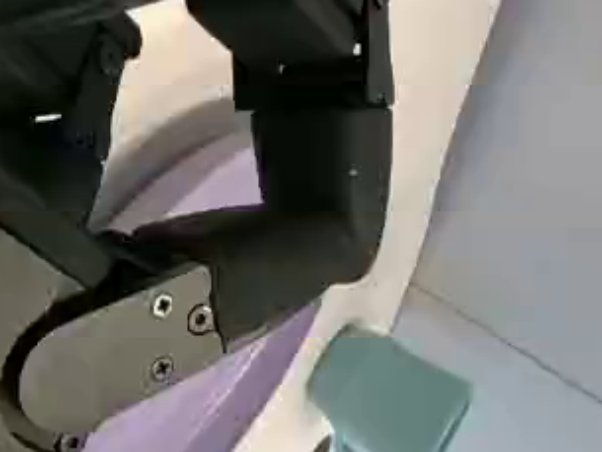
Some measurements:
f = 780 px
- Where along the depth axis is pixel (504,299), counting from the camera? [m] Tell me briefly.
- Somewhere near 0.607 metres.
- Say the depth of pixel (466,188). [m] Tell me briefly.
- Somewhere near 0.592 metres.
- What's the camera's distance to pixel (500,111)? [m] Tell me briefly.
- Pixel (500,111) sits about 0.554 metres away.
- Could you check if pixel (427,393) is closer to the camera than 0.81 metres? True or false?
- True
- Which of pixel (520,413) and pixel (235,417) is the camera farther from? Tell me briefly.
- Pixel (520,413) is further.
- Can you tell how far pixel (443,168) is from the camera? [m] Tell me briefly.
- Somewhere near 0.597 metres.
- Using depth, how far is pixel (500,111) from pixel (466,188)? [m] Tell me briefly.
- Roughly 0.068 metres in a straight line.
